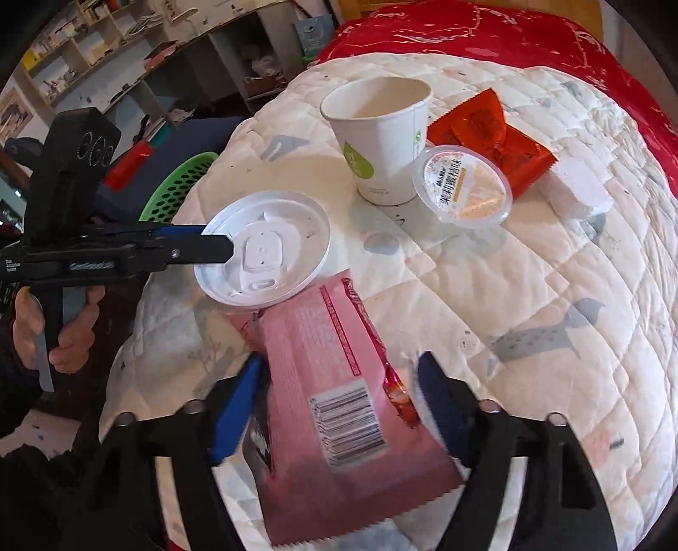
The distance between the lens and the bed at pixel 551,263 is 5.2 inches.
Between the cup at pixel 382,140 and the packet at pixel 492,127, the object deeper in the scene is the packet.
The distance from the camera to point 216,237 is 5.9 inches.
The distance separating the lid at pixel 267,250 and the bed at pixel 551,263 is roughly 7.9 inches.
A string stretched from the cup at pixel 382,140 to the packet at pixel 492,127 would measure 4.3 inches.
The distance from the camera to the lid at pixel 267,250 is 7.0 inches.
